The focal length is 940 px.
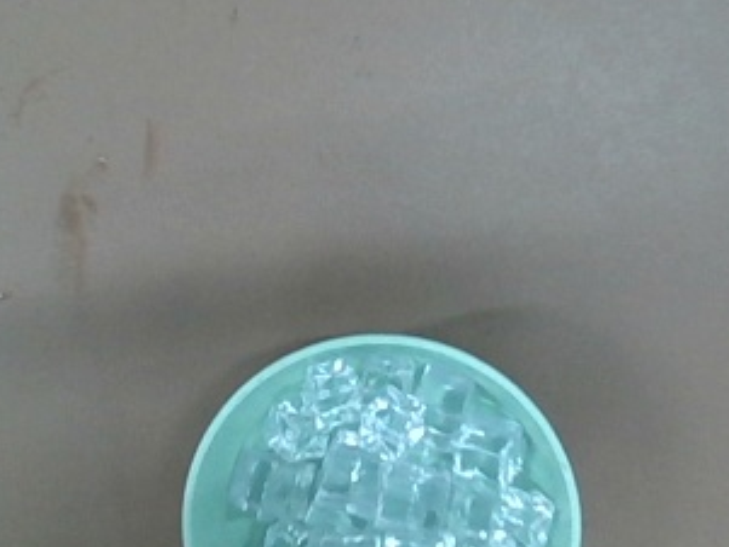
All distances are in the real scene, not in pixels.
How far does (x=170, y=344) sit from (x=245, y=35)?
12.0cm

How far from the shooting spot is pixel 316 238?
359 millimetres

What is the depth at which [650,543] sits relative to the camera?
1.170 ft

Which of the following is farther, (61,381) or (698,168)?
(61,381)

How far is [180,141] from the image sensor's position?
360mm

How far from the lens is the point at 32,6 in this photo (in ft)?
1.182

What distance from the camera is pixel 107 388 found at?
373 mm

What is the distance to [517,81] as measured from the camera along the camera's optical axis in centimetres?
34.5

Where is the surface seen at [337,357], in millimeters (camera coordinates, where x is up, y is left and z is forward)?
(-29, 9, 329)

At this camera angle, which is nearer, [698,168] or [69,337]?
[698,168]

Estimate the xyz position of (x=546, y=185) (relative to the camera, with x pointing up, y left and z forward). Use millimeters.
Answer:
(33, -68, 348)

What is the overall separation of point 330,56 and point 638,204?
127 mm

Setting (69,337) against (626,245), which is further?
(69,337)

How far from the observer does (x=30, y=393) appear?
37.6 centimetres

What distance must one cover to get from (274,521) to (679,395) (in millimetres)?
160

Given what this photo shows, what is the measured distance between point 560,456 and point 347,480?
3.15 inches

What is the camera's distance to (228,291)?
0.364m

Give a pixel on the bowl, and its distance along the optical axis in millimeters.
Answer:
[209, 526], 333 millimeters
